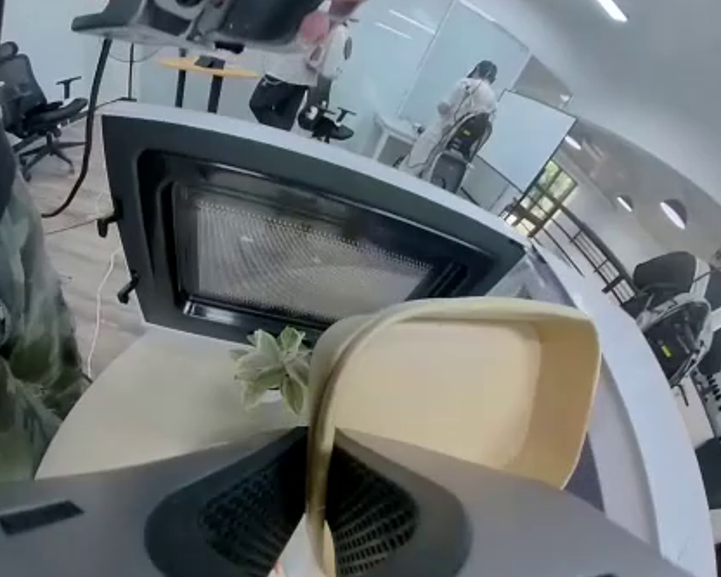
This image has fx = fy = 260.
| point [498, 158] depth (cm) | 280 |
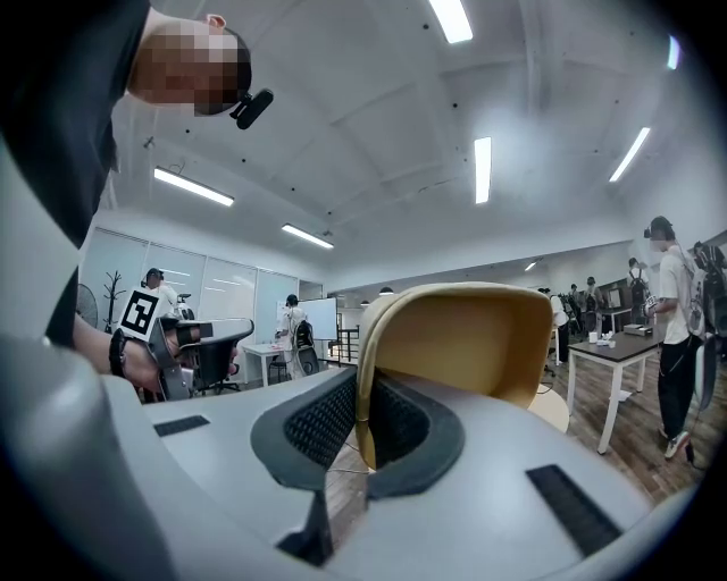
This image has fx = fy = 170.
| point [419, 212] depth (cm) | 402 |
